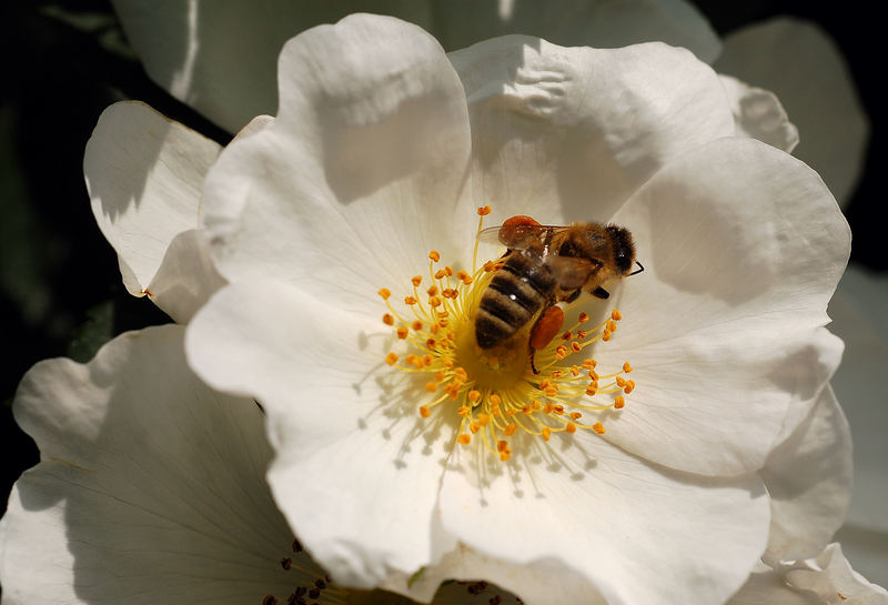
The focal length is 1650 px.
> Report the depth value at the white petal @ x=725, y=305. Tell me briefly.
Approximately 12.3 centimetres.
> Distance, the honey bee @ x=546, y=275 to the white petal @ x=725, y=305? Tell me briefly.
Around 1.4 centimetres, point to point.
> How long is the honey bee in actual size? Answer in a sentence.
I'd put the honey bee at 1.3 centimetres.
